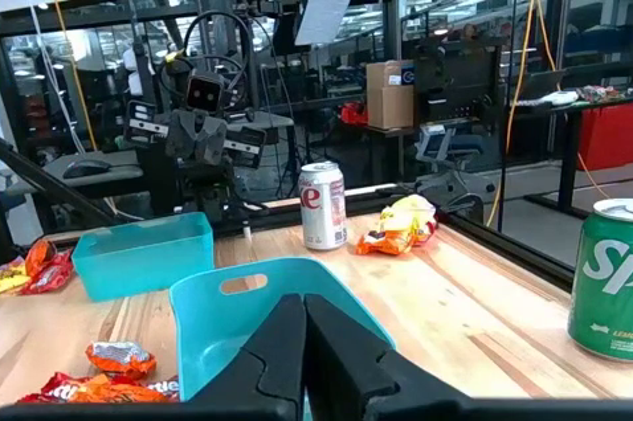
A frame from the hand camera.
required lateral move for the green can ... Right.
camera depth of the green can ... 31.8 cm.
